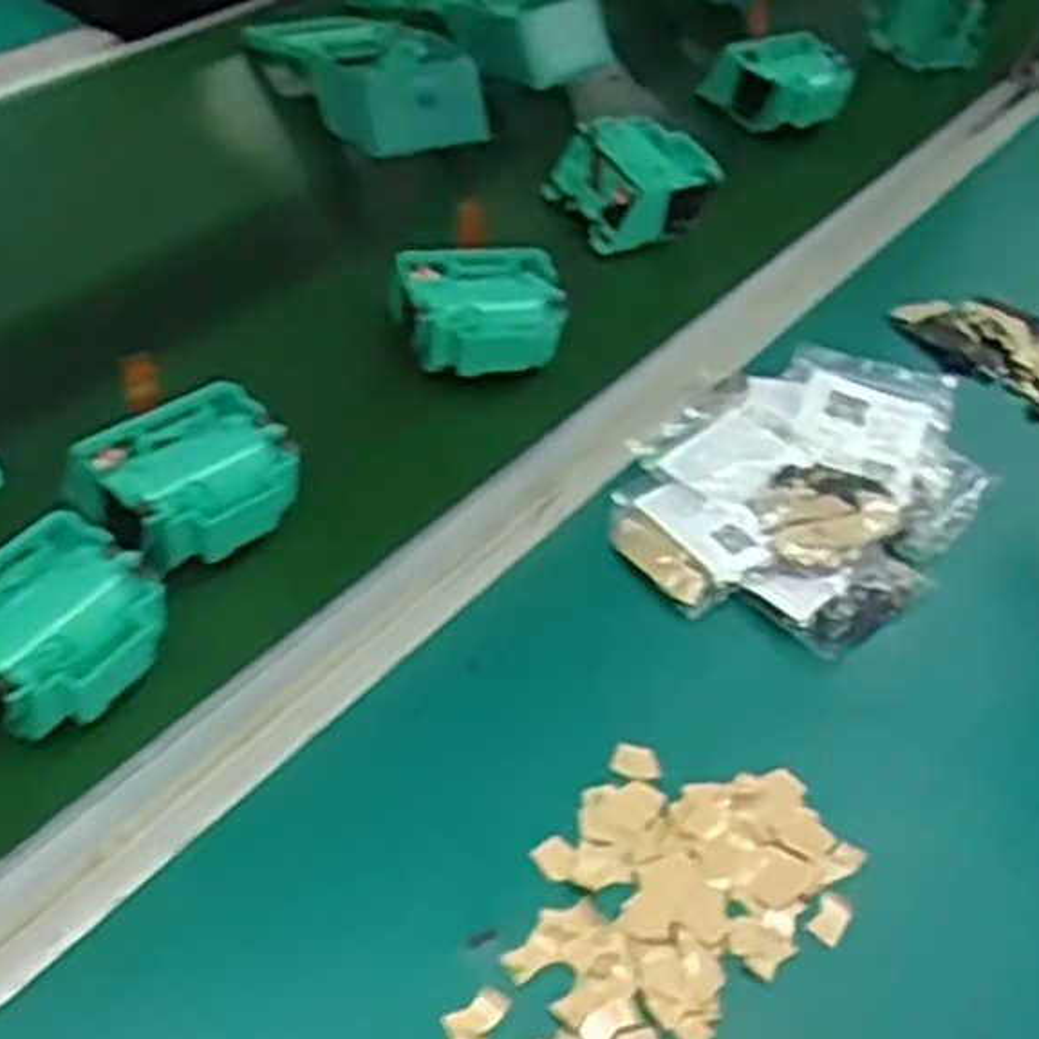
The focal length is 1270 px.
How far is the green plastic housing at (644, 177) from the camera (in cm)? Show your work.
Endpoints: (590, 248), (696, 141)
Physical span ≈ 8.5 cm
Apparent span = √((696 − 590)² + (248 − 141)²) = 151 px
Distance = focal length × physical span / apparent span = 1270 × 8.5 / 151 = 71.5 cm
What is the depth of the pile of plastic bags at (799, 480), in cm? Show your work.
Endpoints: (612, 494), (983, 494)
Physical span ≈ 17.0 cm
Apparent span = 983 − 612 = 371 px
Distance = focal length × physical span / apparent span = 1270 × 17.0 / 371 = 58.2 cm
